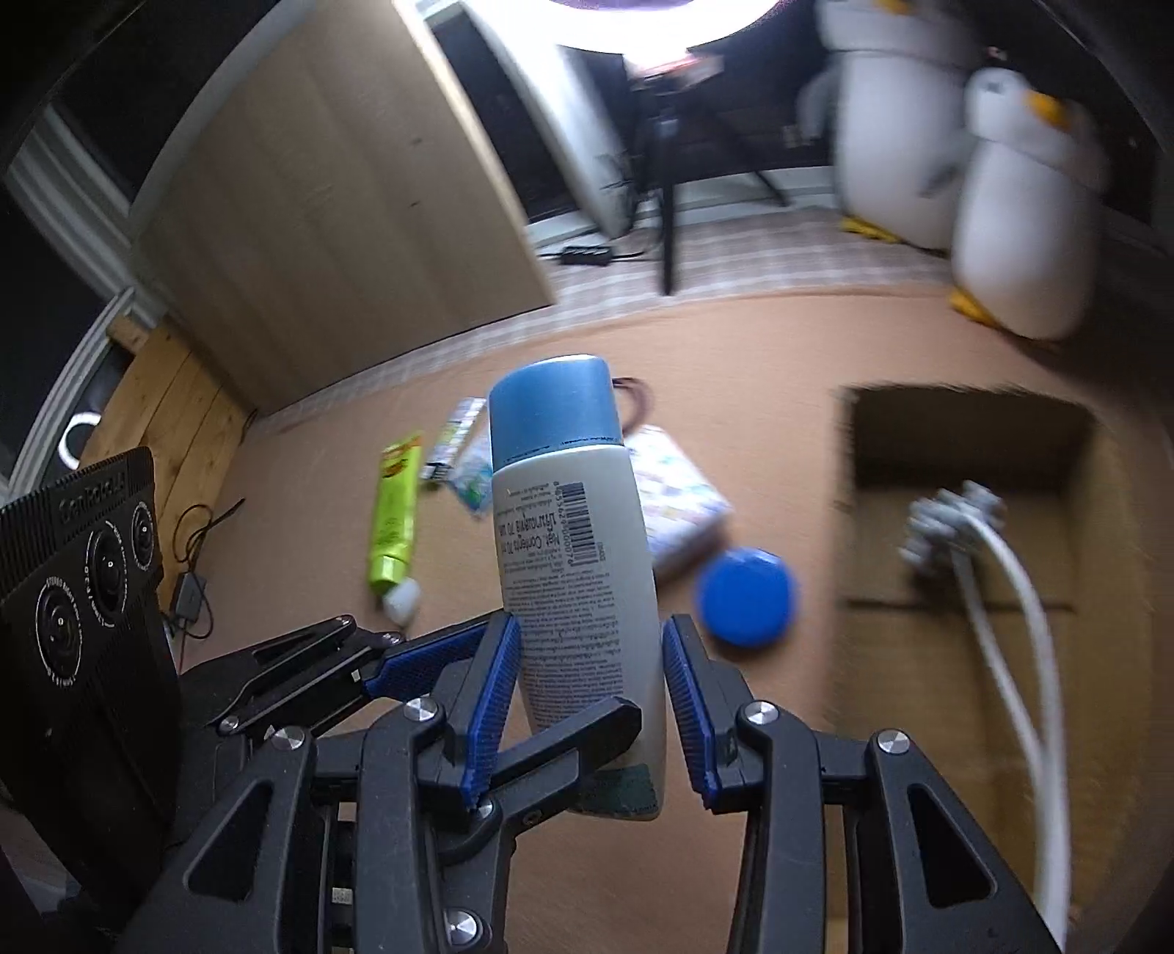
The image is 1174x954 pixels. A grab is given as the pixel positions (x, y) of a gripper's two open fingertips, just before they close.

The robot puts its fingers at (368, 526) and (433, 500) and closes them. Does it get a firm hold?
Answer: Yes

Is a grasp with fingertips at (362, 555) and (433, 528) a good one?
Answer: Yes

